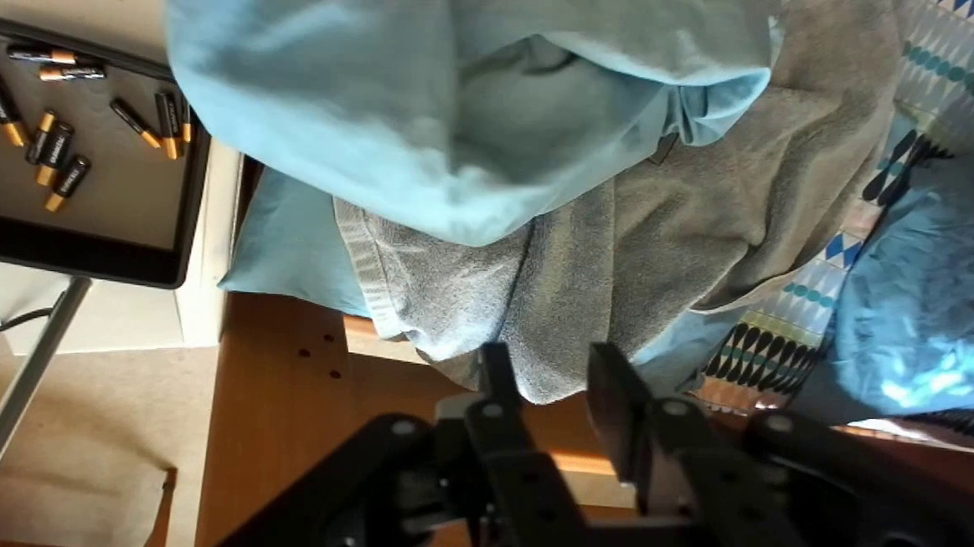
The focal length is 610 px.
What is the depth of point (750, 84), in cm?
45.0
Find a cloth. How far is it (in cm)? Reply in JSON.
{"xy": [476, 136], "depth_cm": 45.4}
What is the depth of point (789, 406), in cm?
100.7
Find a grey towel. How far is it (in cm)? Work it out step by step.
Position in the image: (693, 235)
Opposite edges: (378, 330), (891, 103)
Size in pixels = √((891 − 378)² + (330 − 103)²) = 561 px
Real size ≈ 59.9 cm
Depth = focal length × real size / size in pixels = 610 × 59.9 / 561 = 65.1 cm
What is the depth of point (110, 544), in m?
1.83
